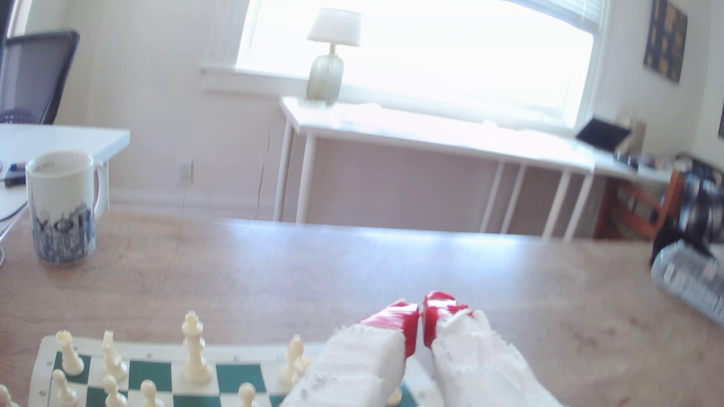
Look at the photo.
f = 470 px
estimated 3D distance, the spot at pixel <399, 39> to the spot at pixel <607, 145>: 4 feet
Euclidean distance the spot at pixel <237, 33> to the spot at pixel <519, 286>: 5 feet
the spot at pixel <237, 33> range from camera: 5 feet
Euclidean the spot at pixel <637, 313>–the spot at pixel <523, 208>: 6 feet
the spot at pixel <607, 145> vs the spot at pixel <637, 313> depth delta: 5 feet
